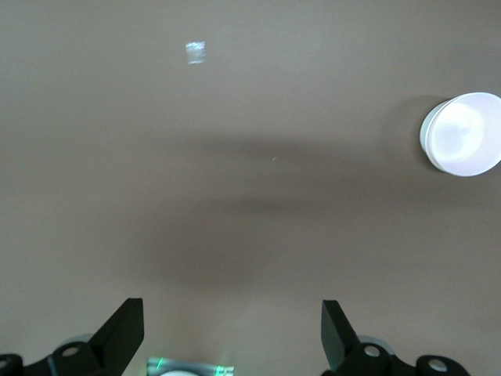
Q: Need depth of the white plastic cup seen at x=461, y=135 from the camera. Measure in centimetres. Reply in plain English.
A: The white plastic cup seen at x=461, y=135 appears at a camera distance of 47.5 centimetres.
